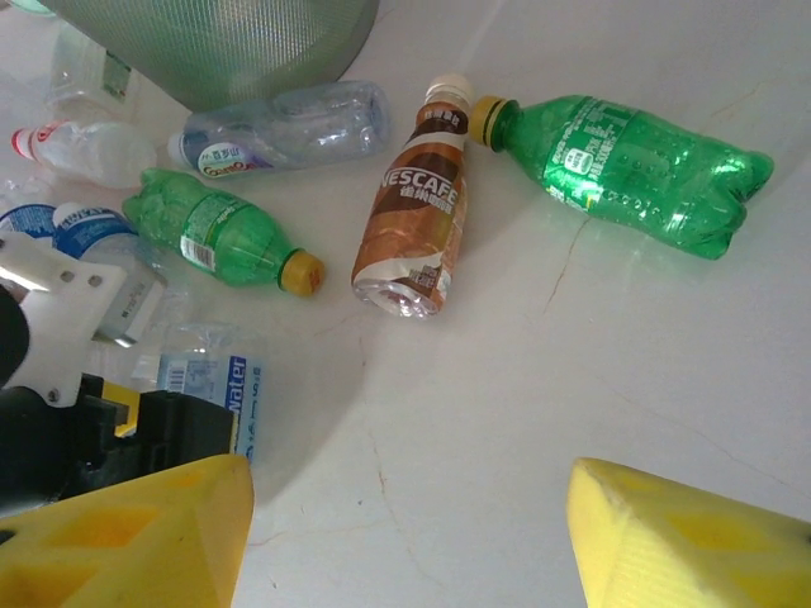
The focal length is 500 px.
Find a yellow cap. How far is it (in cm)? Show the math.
Pixel: (300, 274)
Edge pixels: (293, 292), (312, 255)
Size in the image = √((312 - 293)² + (292 - 255)²) = 42 px
Actual size ≈ 2.8 cm
Distance = focal length × actual size / size in the image = 500 × 2.8 / 42 = 33.3 cm
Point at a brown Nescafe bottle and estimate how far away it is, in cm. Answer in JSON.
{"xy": [416, 215], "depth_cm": 28.4}
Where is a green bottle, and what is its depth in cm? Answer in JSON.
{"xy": [634, 158], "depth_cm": 24.7}
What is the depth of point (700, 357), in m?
0.266
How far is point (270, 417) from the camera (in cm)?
35.0
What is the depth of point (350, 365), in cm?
33.8
